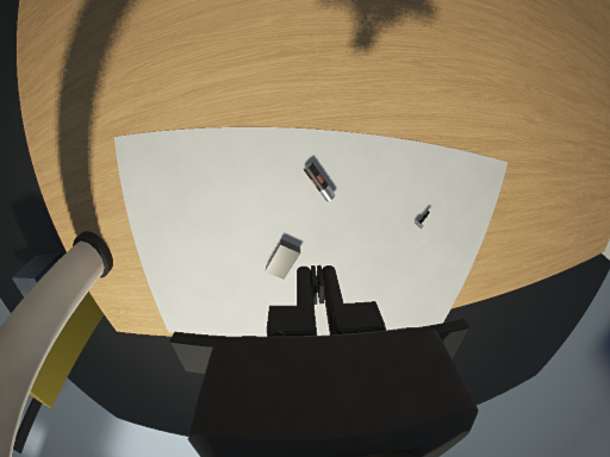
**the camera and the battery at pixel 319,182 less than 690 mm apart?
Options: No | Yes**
Yes

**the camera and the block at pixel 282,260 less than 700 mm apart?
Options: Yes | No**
Yes

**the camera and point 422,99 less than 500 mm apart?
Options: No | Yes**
Yes

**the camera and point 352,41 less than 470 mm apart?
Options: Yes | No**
Yes

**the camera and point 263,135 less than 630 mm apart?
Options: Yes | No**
Yes

